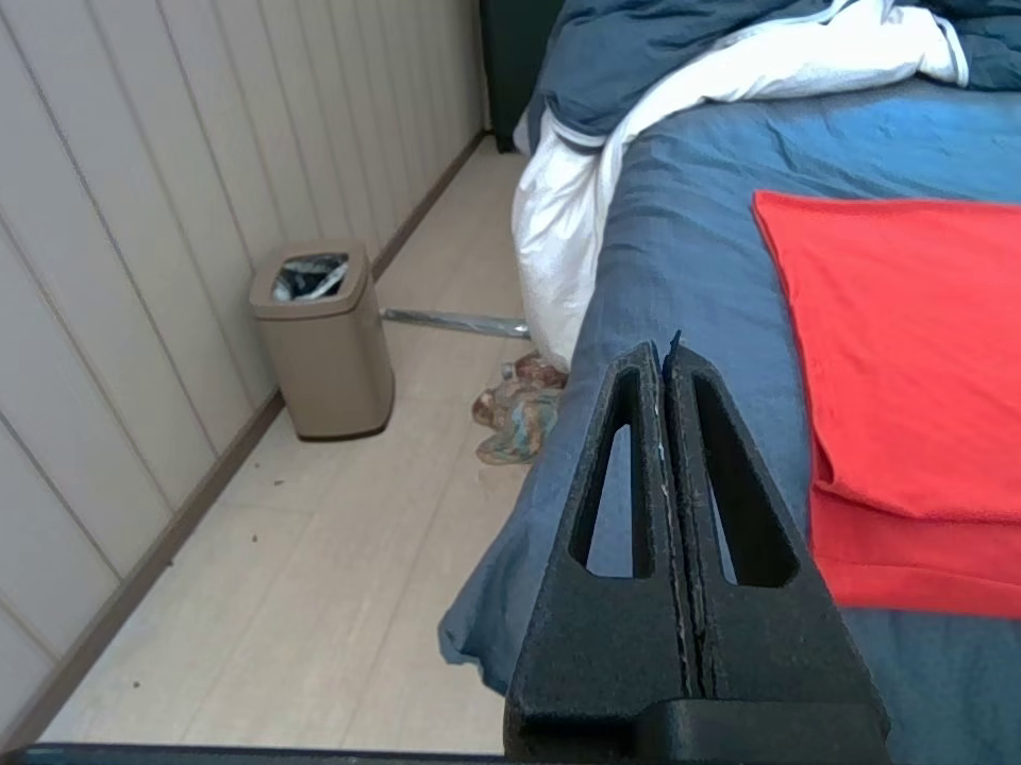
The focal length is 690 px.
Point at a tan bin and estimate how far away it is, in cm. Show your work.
Location: (321, 333)
Opposite edges: (300, 243), (343, 438)
Apparent size = √((343 - 300)² + (438 - 243)²) = 200 px
Actual size ≈ 38.4 cm
Distance from the camera = focal length × actual size / apparent size = 690 × 38.4 / 200 = 132.5 cm
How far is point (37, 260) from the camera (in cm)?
89.8
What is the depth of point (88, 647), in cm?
103.3
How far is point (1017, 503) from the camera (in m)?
0.383
